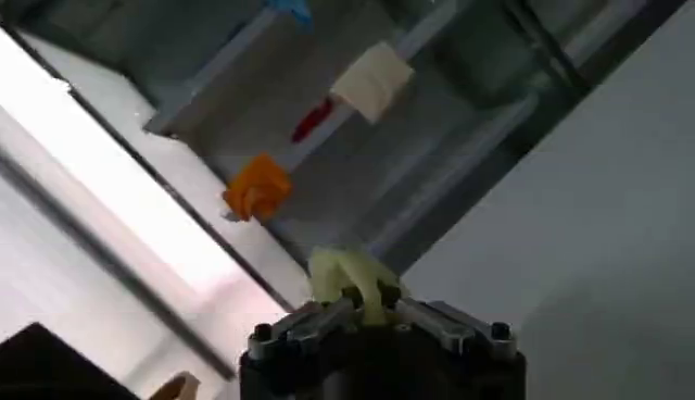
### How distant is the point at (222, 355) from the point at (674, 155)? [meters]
1.811 m

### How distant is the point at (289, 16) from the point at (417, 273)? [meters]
0.888 m

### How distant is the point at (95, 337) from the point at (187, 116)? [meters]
1.259 m

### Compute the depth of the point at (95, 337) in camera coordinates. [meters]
1.669 m

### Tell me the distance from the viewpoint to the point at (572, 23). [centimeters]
132.8 cm

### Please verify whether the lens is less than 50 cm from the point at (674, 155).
Yep

